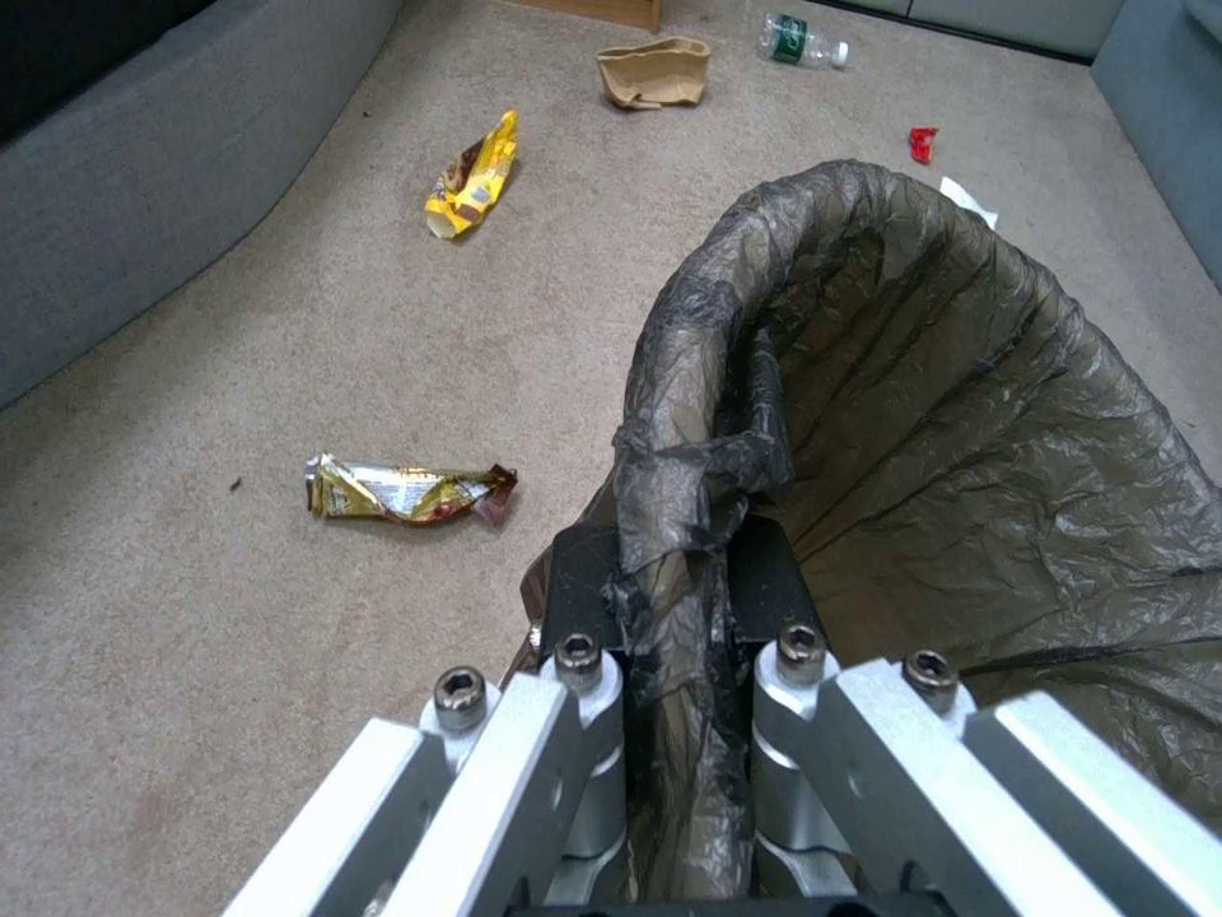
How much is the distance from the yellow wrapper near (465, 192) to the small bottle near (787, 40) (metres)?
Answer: roughly 0.711 metres
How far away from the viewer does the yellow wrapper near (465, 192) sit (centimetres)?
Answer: Maybe 81.7 centimetres.
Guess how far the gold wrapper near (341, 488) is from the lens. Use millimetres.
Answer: 547 millimetres, roughly.
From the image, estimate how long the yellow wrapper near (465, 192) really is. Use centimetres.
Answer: Roughly 16.9 centimetres at its longest.
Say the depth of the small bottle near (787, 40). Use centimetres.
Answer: About 116.3 centimetres from the camera.
